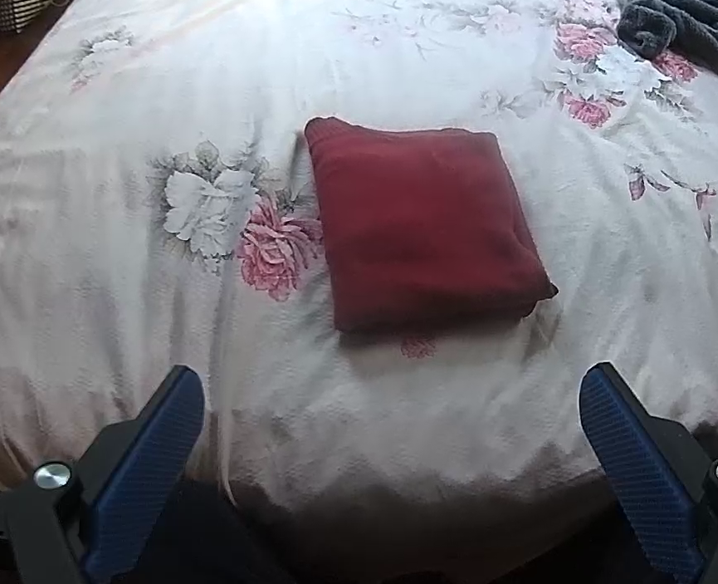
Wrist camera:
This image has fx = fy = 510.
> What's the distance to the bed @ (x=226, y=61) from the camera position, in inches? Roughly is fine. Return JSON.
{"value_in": 32}
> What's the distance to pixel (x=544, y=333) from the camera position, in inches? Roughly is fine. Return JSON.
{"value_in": 21}
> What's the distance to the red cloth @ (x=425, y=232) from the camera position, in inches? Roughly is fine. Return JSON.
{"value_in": 22}
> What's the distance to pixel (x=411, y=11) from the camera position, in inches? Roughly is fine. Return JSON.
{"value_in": 37}
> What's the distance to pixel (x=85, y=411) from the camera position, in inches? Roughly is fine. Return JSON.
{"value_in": 18}
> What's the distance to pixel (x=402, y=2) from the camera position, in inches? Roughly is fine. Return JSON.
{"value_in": 38}
